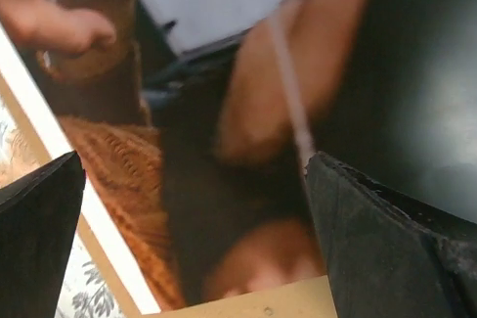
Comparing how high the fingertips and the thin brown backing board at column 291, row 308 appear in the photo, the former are higher.
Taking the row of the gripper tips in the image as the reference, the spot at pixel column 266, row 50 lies above it.
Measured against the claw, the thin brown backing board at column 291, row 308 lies right.
